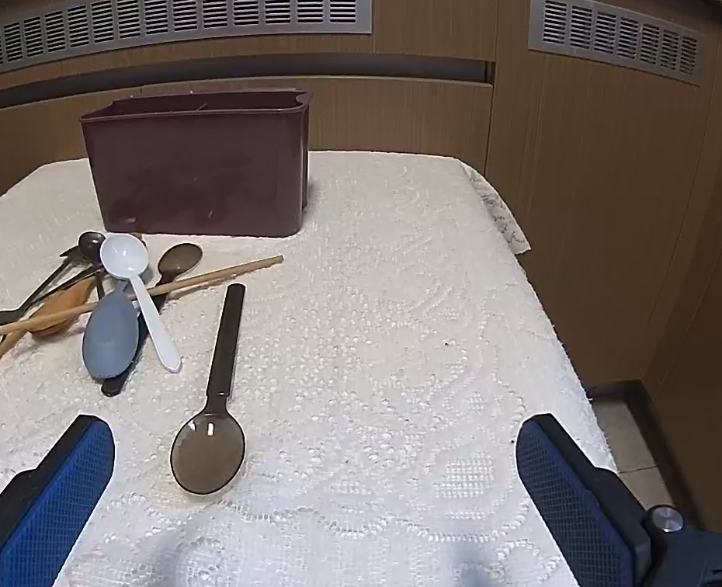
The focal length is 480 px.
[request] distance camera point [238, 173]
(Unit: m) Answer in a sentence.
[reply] Looking through the camera, point [238, 173] is about 0.345 m away.
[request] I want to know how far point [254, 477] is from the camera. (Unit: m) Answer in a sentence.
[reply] Along the camera's viewing axis, point [254, 477] is 0.194 m out.
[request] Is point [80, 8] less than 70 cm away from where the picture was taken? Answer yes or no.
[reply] Yes
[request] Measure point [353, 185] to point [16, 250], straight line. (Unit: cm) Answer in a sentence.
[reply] Point [353, 185] and point [16, 250] sit about 33.3 cm from each other.
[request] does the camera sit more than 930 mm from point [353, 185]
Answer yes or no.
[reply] No
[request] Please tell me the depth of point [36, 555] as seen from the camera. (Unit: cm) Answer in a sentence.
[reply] The estimated depth of point [36, 555] from the camera is 6.3 cm.
